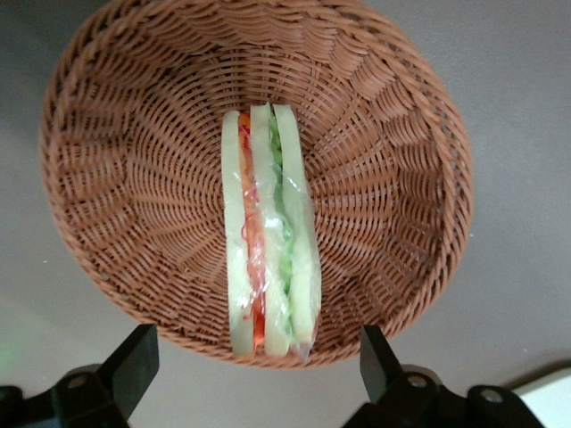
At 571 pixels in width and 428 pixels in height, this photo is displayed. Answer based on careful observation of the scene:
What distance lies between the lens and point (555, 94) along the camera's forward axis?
0.738 ft

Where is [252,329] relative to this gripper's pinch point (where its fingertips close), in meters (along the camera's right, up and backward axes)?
(-0.007, -0.008, -0.025)

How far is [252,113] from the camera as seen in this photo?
21.8 centimetres

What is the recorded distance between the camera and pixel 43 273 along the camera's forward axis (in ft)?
1.200

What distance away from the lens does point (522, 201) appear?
0.263 m

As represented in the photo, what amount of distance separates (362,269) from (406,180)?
0.289 feet

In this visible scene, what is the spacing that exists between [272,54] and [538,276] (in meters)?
0.281

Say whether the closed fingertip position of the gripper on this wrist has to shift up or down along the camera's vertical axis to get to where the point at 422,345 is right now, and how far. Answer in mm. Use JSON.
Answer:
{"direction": "down", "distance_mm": 76}

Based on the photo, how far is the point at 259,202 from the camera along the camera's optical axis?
20.1cm

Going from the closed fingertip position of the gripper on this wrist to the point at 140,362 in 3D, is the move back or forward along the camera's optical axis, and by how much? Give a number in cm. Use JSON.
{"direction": "back", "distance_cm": 3.3}

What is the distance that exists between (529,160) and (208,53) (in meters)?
0.238

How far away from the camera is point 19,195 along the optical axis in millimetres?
319

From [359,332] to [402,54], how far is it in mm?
202

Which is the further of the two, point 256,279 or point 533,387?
point 533,387

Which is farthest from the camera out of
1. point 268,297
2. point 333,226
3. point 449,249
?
point 333,226

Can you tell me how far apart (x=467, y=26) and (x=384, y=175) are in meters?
0.104

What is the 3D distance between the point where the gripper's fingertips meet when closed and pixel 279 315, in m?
0.024

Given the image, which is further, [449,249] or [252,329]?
[449,249]

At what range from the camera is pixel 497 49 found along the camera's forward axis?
0.216 m

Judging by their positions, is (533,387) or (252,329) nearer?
(252,329)

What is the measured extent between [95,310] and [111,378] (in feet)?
1.047

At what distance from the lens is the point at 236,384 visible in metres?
0.418

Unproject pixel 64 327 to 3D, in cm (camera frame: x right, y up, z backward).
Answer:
(-26.4, -12.9, -40.6)

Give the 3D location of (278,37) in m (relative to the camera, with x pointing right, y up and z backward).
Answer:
(-0.006, 0.110, -0.208)

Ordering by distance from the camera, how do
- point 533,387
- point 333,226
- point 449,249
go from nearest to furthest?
1. point 449,249
2. point 333,226
3. point 533,387

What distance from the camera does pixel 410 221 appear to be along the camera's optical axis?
0.250 m

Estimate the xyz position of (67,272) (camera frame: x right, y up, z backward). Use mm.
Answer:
(-231, -56, -361)
